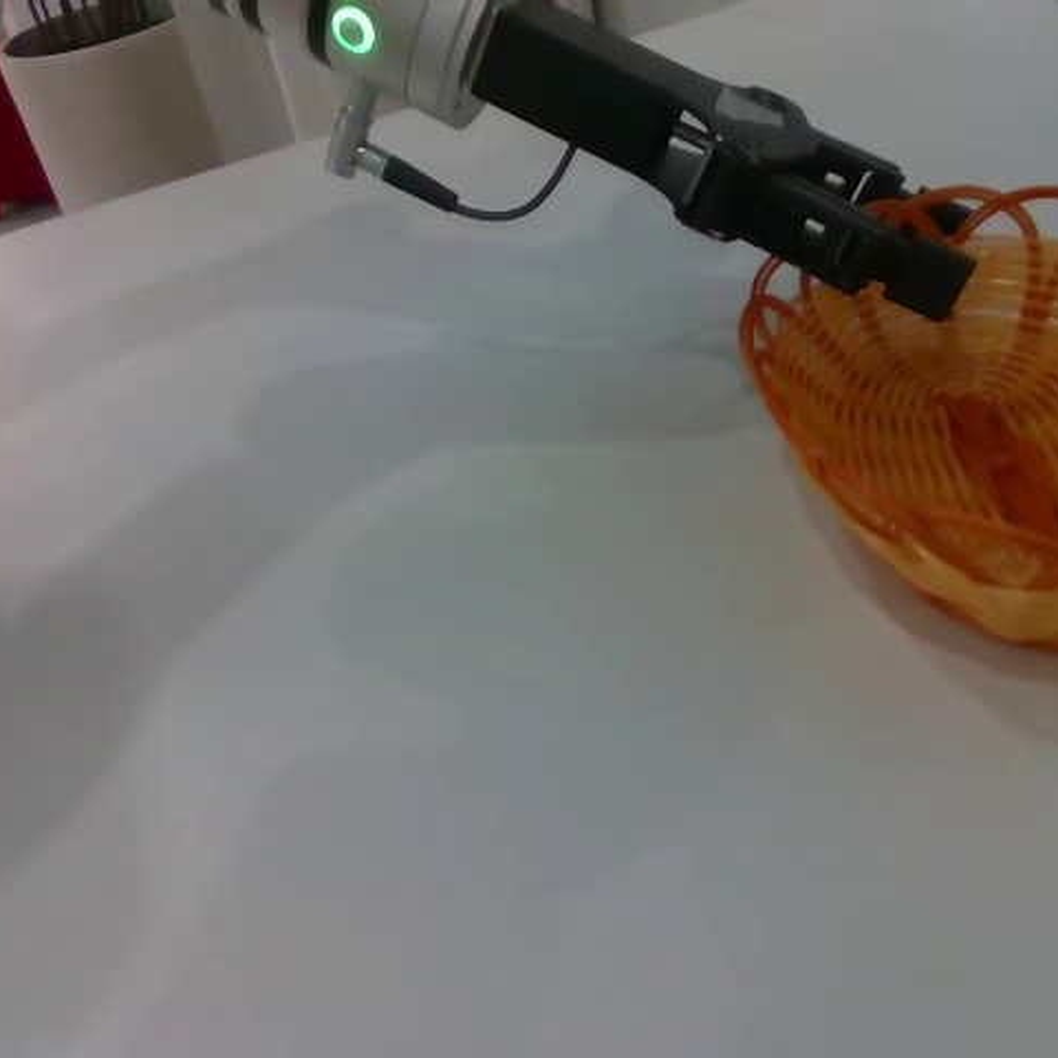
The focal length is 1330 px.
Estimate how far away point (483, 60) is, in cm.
37.1
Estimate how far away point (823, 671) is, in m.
0.320
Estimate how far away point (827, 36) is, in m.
0.703
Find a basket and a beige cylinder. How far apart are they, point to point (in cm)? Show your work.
Basket: pixel (1039, 472), depth: about 36.0 cm
Beige cylinder: pixel (91, 100), depth: about 183.7 cm
Gap across the image: about 95.3 cm
Depth gap = 183.7 - 36.0 = 147.7 cm
Straight-line distance = sqrt(gap across the image^2 + depth gap^2) = sqrt(95.3^2 + 147.7^2) = 175.8 cm
